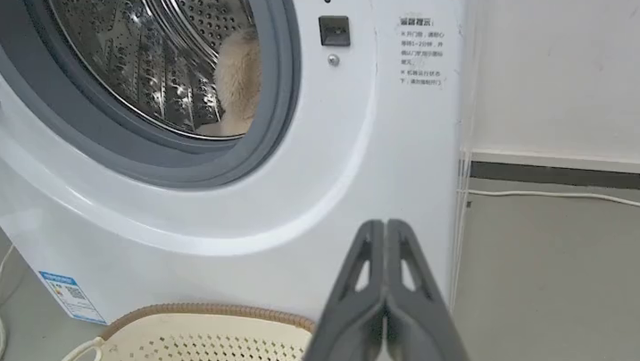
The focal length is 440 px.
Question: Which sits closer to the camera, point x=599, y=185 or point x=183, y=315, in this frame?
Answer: point x=183, y=315

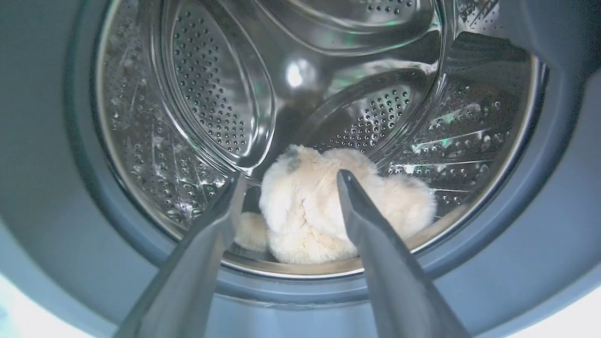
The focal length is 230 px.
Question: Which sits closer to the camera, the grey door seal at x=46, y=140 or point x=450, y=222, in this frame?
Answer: the grey door seal at x=46, y=140

